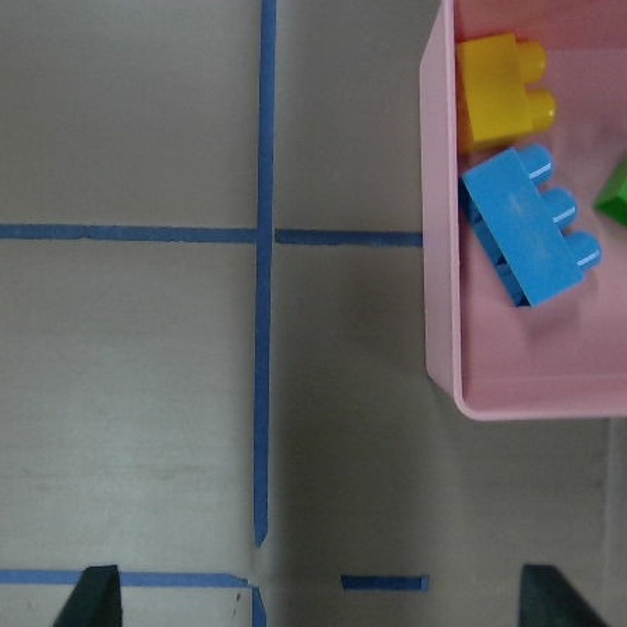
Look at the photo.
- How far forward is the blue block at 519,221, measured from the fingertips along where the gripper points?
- approximately 10 inches
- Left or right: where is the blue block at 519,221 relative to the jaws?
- right
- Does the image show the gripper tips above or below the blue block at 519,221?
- below
